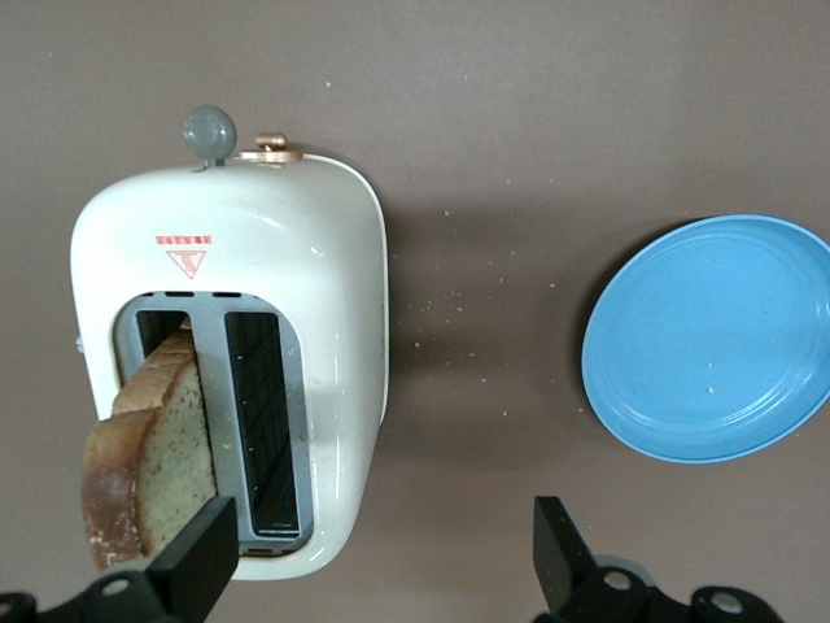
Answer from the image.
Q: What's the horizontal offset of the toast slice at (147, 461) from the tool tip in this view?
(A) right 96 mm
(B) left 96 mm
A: B
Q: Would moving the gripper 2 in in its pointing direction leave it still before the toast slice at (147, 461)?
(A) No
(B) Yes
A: A
